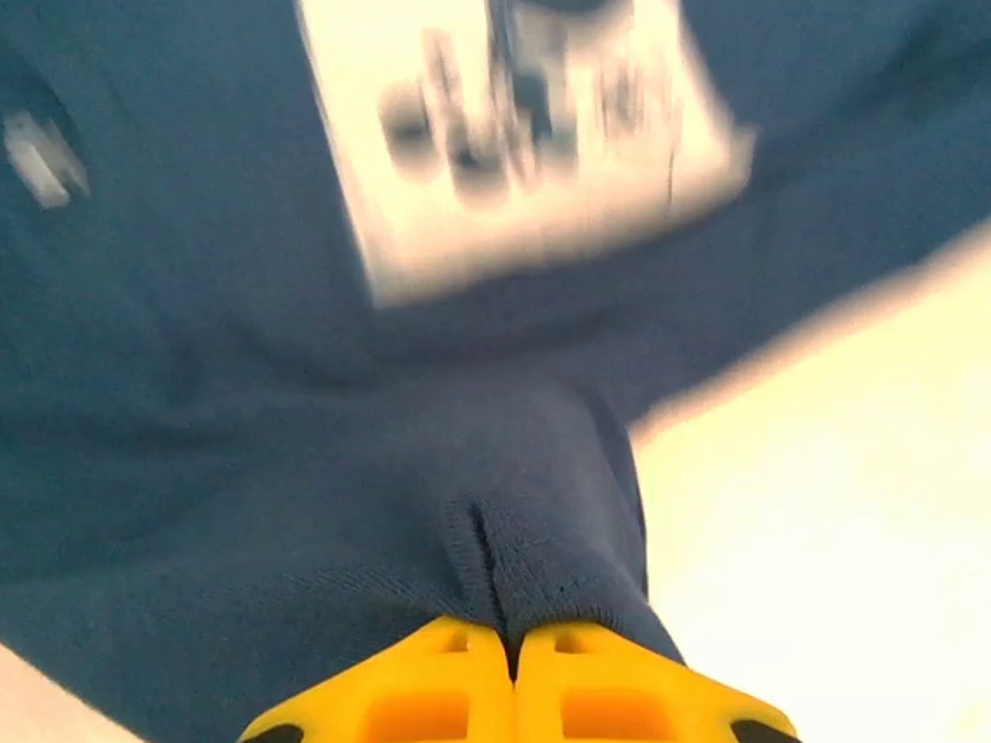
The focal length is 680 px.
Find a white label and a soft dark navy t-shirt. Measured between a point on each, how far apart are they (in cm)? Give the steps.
White label: pixel (525, 120), depth: about 31.8 cm
Soft dark navy t-shirt: pixel (238, 473), depth: about 25.3 cm
Offset in the image plane: about 19.1 cm
Depth offset = 31.8 - 25.3 = 6.5 cm
Total distance = sqrt(offset in the image plane^2 + depth offset^2) = sqrt(19.1^2 + 6.5^2) = 20.2 cm
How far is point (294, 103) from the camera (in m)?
0.31
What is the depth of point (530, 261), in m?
0.30
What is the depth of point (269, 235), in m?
0.29
